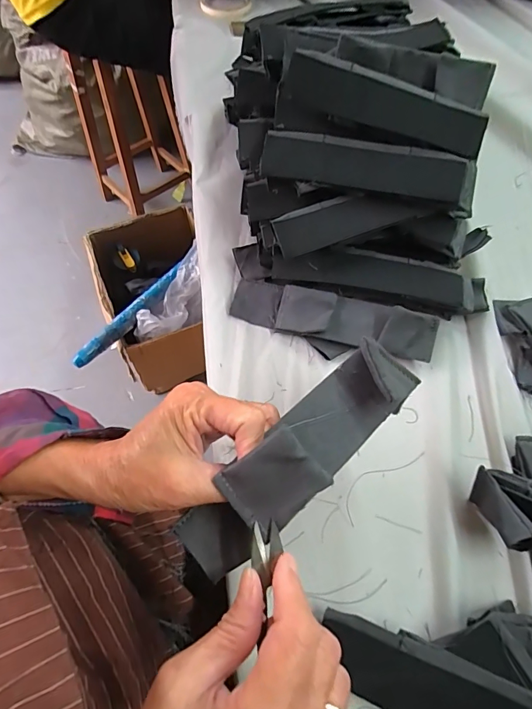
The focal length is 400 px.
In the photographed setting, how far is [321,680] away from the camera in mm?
175

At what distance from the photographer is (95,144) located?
4.436ft

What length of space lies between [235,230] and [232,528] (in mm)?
336

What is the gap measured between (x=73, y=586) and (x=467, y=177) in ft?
1.553

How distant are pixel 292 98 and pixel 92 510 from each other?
39.6cm

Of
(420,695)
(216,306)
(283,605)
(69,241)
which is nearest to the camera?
(283,605)

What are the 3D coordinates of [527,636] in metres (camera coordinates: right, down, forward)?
(0.175, 0.188, 0.270)

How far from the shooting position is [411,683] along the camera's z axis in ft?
0.866

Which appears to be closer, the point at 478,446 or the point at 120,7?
the point at 478,446

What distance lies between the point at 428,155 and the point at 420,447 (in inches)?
10.44

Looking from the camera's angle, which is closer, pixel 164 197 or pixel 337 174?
pixel 337 174

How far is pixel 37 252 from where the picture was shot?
1.418 m

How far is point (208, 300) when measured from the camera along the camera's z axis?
0.424m

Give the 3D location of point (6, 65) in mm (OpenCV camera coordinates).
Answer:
(-1139, -1267, 1771)

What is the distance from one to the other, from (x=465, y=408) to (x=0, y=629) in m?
0.368

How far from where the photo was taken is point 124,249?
1.144 m

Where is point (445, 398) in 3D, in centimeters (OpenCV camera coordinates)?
(16.9, 4.2, 38.1)

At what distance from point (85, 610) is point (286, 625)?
0.190 m

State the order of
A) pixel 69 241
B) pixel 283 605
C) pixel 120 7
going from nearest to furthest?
pixel 283 605, pixel 120 7, pixel 69 241

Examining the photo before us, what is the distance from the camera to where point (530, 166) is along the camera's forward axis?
0.536 metres

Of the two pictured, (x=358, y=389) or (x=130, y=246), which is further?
(x=130, y=246)

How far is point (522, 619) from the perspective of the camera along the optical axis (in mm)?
275

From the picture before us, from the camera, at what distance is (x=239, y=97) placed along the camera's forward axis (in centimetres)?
43.8
